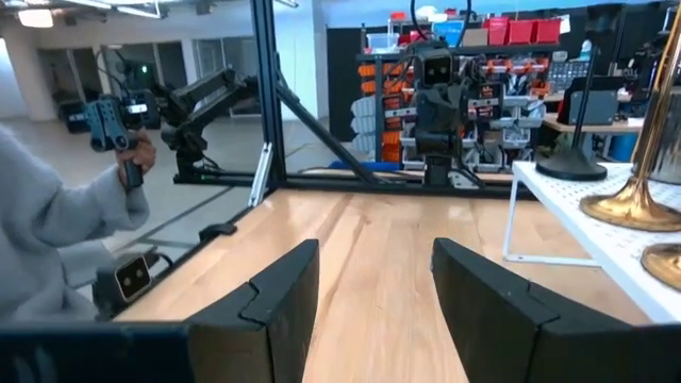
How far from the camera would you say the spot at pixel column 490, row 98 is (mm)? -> about 537 mm
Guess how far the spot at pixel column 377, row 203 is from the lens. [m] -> about 0.694 m
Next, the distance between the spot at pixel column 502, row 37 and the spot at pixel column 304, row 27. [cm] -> about 307.2 cm
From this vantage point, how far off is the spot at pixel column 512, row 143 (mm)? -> about 2107 mm
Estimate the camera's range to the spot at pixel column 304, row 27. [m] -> about 4.379 m
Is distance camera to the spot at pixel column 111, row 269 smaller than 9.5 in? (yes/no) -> no
